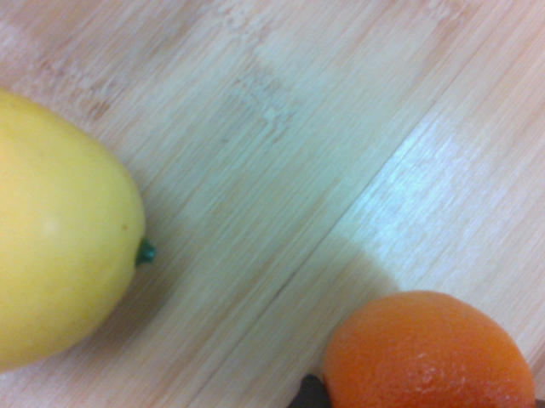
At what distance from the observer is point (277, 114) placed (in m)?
0.16

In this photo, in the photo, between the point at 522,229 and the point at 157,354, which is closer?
the point at 157,354

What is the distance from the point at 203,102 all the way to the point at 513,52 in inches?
4.33

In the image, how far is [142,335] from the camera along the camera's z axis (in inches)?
5.95

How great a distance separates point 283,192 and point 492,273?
0.268 ft

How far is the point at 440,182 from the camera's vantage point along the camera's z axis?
17.6 centimetres

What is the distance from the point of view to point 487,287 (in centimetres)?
18.3

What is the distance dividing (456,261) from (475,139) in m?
0.04

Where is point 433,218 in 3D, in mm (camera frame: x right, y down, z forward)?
(54, 7, 176)

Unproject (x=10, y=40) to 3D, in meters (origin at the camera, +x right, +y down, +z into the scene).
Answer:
(-0.070, -0.042, 0.138)

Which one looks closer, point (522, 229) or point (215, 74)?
point (215, 74)

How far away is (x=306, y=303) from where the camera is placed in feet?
0.54

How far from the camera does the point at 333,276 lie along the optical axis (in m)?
0.17

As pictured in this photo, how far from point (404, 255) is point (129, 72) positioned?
0.342ft

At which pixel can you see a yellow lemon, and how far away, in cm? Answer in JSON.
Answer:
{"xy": [60, 264], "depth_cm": 10.3}

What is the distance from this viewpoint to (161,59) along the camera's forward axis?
14.9cm

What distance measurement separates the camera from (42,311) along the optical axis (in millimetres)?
103
